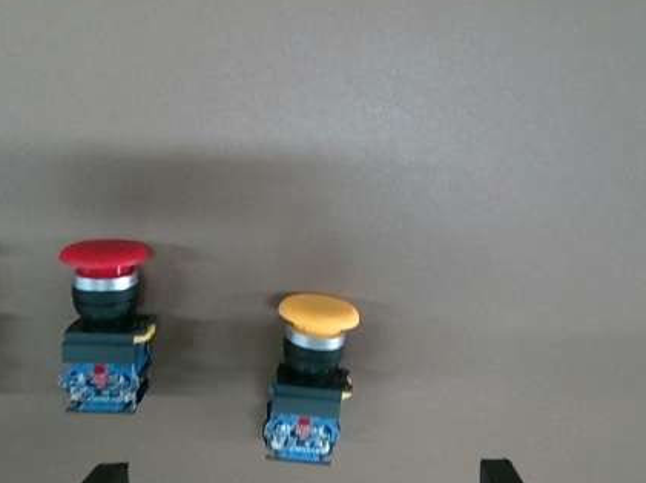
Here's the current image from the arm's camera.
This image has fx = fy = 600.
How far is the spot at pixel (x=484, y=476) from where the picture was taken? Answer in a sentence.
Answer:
The distance from the camera to the spot at pixel (x=484, y=476) is 0.140 metres.
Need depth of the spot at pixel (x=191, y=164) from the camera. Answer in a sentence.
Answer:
The distance between the camera and the spot at pixel (x=191, y=164) comes out to 0.293 metres.
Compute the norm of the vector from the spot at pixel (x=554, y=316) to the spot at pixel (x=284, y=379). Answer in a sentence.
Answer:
The direct distance between the spot at pixel (x=554, y=316) and the spot at pixel (x=284, y=379) works out to 0.147 metres.
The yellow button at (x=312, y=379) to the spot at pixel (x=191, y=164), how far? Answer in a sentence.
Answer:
The real-world distance between the yellow button at (x=312, y=379) and the spot at pixel (x=191, y=164) is approximately 0.120 metres.
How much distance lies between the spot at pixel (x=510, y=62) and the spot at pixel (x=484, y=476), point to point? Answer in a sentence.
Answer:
The spot at pixel (x=510, y=62) and the spot at pixel (x=484, y=476) are 0.215 metres apart.
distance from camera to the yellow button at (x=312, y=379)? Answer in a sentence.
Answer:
The camera is separated from the yellow button at (x=312, y=379) by 0.288 metres.
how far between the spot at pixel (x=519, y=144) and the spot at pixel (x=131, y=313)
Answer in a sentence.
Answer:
The estimated distance from the spot at pixel (x=131, y=313) to the spot at pixel (x=519, y=144) is 0.209 metres.
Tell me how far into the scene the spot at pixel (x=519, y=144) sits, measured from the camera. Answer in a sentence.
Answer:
The depth of the spot at pixel (x=519, y=144) is 0.297 metres.
